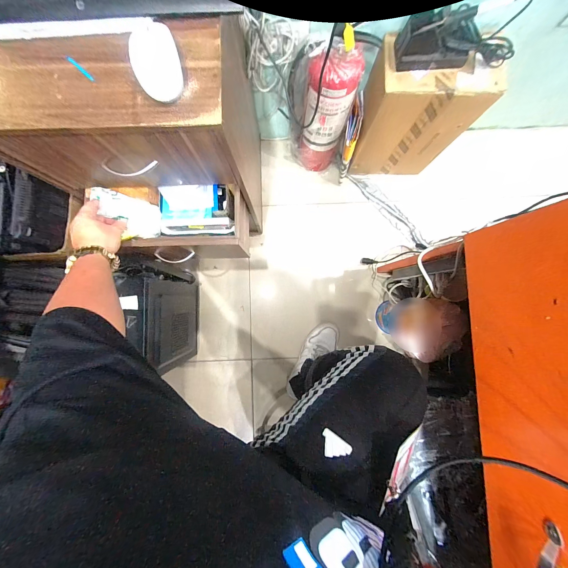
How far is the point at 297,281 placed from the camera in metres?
0.966

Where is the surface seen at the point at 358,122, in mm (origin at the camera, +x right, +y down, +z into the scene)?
(241, -519, 778)

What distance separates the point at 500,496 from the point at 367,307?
0.657m

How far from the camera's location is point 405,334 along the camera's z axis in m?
0.744

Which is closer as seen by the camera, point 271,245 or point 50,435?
point 50,435

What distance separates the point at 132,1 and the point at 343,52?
42.4 centimetres

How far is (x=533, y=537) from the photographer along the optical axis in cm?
31.1

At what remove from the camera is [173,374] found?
959mm

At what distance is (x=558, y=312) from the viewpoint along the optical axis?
0.271 metres

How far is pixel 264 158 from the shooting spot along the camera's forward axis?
1.000 metres

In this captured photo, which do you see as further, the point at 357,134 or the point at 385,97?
the point at 357,134

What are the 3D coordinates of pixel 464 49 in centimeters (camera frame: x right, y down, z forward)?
(43.2, -56.1, 58.1)

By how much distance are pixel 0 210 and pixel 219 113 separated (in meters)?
0.538

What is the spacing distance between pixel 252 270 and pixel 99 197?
0.540m

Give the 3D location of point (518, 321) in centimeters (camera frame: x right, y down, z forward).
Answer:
(30.8, 4.9, 31.9)

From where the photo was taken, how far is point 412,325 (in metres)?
0.716

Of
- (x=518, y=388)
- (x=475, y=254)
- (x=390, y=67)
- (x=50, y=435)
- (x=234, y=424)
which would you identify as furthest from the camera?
(x=234, y=424)

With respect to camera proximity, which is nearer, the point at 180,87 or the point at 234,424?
the point at 180,87

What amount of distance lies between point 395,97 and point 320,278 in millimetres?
587

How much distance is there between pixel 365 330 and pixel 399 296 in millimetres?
188

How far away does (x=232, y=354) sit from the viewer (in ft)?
3.154

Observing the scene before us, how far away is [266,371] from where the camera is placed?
950 mm

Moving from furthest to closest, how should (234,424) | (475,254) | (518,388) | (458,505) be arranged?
(234,424) > (458,505) > (475,254) > (518,388)
